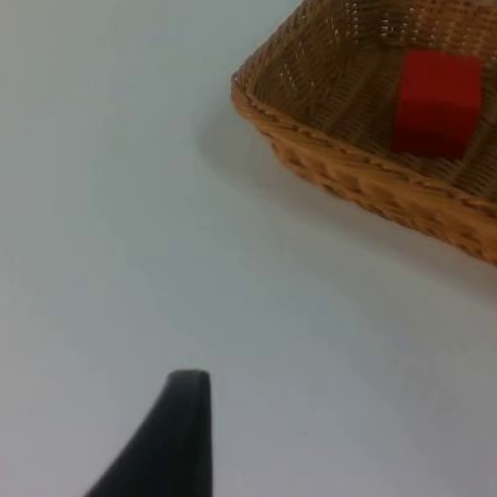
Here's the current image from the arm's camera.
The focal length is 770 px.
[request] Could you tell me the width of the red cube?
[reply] 5.0 centimetres or so.
